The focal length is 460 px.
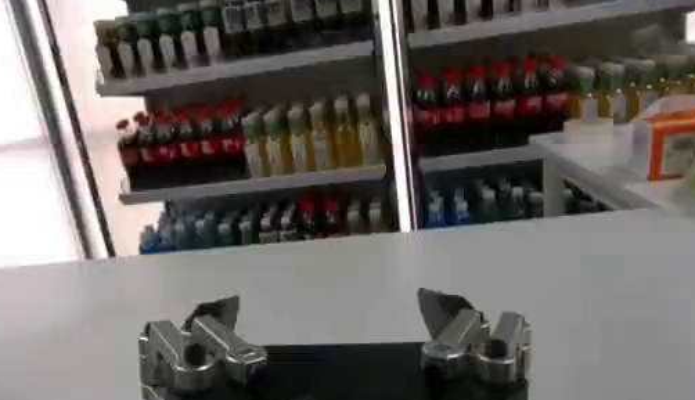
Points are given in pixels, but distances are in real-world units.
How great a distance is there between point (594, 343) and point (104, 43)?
5.020 ft

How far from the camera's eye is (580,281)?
48.0cm

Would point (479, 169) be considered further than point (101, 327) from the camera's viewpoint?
Yes

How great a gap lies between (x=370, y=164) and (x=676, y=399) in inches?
43.46

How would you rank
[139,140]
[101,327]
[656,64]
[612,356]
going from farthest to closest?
[139,140] → [656,64] → [101,327] → [612,356]

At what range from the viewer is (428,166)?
132.2 cm

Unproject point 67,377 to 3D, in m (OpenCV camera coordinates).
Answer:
(-0.265, 0.167, 0.412)

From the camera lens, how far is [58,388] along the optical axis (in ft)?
1.301

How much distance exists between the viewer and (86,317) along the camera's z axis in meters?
0.523

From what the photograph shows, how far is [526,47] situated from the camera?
60.72 inches

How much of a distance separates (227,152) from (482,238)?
1016 millimetres

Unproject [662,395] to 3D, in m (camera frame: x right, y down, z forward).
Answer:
(0.215, 0.134, 0.323)

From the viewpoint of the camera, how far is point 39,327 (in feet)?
1.687

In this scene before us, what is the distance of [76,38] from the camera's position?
1939 mm

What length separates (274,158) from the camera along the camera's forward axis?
1407 millimetres

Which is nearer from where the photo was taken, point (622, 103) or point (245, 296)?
point (245, 296)

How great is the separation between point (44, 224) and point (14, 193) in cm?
21.5

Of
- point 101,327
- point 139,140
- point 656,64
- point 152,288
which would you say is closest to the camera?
point 101,327

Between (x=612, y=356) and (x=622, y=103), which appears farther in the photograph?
(x=622, y=103)

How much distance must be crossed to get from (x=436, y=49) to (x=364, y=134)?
424 millimetres

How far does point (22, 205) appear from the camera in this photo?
87.61 inches

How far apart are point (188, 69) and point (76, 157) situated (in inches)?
43.71

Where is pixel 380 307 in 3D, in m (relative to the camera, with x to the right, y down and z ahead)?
(0.032, 0.111, 0.472)
